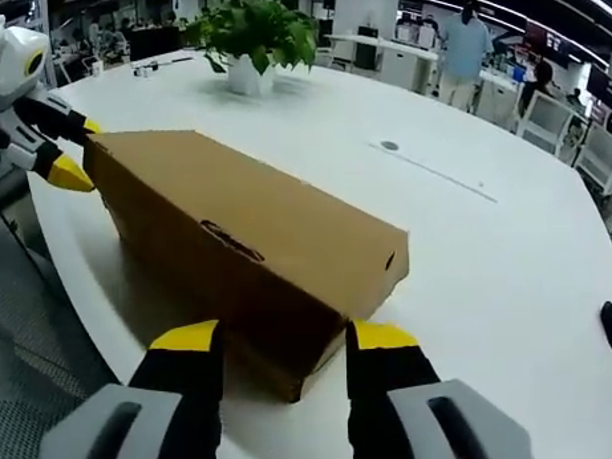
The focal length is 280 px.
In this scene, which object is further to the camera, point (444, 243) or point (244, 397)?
point (444, 243)

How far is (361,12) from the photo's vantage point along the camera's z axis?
4204 mm

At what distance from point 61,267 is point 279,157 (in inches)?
15.50

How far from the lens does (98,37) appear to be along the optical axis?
12.365ft

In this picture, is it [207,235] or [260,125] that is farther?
[260,125]

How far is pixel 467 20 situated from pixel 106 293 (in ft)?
9.751

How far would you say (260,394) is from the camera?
207 mm

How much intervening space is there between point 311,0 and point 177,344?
267.11 inches

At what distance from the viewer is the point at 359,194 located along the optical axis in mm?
423

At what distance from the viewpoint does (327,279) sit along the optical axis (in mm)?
124

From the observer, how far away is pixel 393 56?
102.37 inches

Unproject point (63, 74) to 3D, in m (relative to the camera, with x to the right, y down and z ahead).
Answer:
(-4.199, -2.587, 2.888)

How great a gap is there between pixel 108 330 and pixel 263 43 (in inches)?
27.60

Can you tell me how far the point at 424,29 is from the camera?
3.887 metres

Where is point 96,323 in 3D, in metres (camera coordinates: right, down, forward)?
(-0.214, 0.106, 0.220)

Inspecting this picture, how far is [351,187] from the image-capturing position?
43.2 cm

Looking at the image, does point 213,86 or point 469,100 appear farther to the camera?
point 469,100

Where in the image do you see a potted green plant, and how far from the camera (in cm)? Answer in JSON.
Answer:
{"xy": [255, 36], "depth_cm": 57.2}
